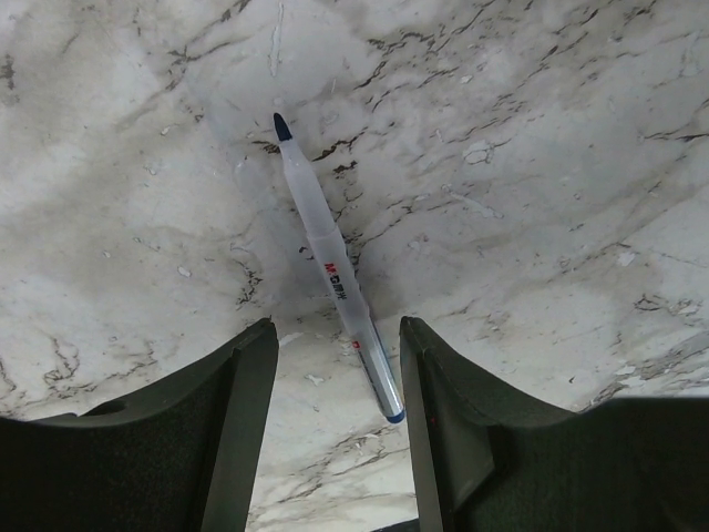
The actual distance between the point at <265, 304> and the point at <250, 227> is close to 0.031 m.
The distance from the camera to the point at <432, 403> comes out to 0.088 m.
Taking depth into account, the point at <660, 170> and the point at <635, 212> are 0.015 m apart.
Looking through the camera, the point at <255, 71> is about 0.107 m away.
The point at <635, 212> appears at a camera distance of 0.142 m.
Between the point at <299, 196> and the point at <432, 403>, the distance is 0.066 m.
